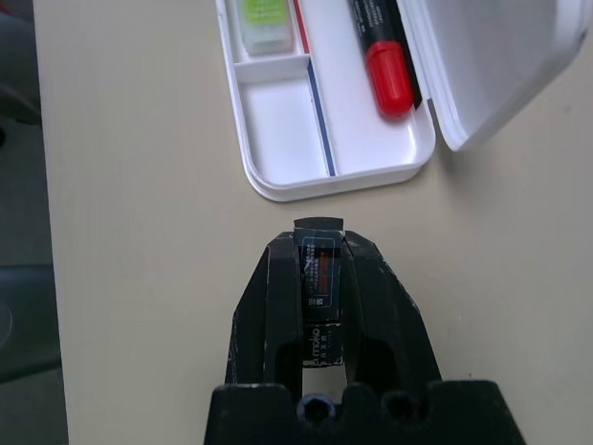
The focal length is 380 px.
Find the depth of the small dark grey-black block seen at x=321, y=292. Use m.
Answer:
0.108 meters
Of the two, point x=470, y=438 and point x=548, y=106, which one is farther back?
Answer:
Point x=548, y=106
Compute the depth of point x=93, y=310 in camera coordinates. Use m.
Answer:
0.155 meters
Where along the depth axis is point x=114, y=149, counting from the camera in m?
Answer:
0.170 meters
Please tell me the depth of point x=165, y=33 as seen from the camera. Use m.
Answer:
0.185 meters
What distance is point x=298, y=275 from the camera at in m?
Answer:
0.095 meters
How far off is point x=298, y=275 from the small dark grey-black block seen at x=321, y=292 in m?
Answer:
0.016 meters
